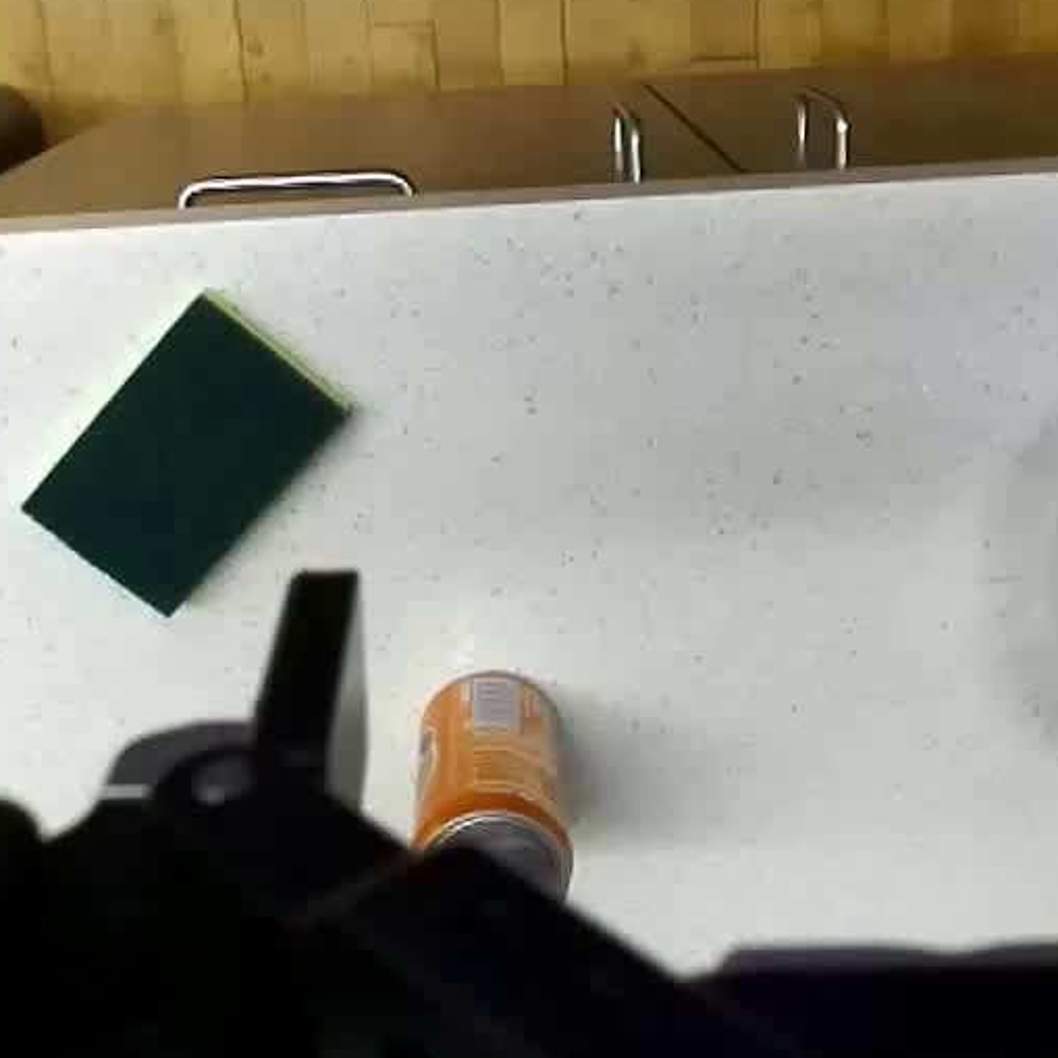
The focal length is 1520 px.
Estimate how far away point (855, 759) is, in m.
0.632
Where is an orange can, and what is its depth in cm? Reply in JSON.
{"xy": [487, 782], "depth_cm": 53.6}
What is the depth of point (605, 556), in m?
0.601
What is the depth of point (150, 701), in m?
0.620
